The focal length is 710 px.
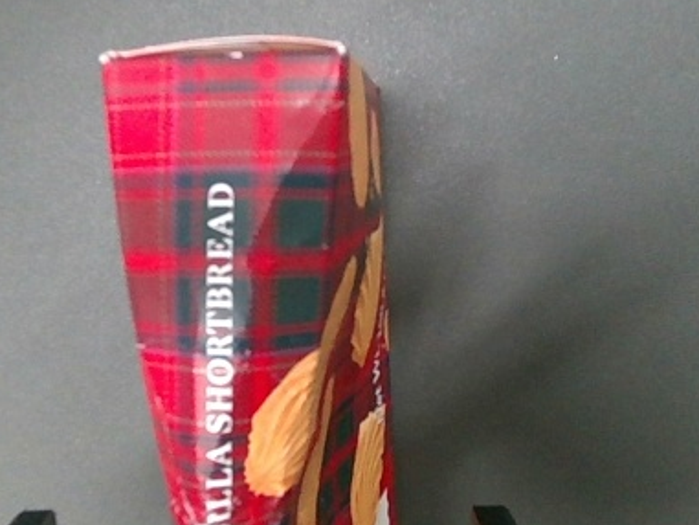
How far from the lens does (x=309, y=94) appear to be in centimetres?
11.1

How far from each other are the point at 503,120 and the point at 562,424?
0.317 ft

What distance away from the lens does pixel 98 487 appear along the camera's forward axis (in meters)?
0.236

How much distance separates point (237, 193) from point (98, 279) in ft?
0.436

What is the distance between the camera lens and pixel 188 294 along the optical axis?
0.112 meters

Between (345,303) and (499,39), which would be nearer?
(345,303)

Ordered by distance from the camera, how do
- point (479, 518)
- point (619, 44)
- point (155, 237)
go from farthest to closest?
point (619, 44) > point (479, 518) > point (155, 237)

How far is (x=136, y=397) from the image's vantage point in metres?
0.231

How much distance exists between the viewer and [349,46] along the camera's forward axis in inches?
8.39

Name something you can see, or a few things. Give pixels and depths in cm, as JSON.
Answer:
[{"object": "red cookie box", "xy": [270, 423], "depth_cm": 11.6}]

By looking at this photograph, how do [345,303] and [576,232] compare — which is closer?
[345,303]

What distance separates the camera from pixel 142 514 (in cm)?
23.6

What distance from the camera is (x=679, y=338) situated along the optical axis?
222 mm

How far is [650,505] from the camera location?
230mm

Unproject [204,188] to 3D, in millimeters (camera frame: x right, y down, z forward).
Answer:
(-23, -11, 110)

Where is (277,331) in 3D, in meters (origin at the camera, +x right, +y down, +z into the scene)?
(-0.012, 0.011, 0.114)

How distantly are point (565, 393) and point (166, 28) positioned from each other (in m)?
0.167
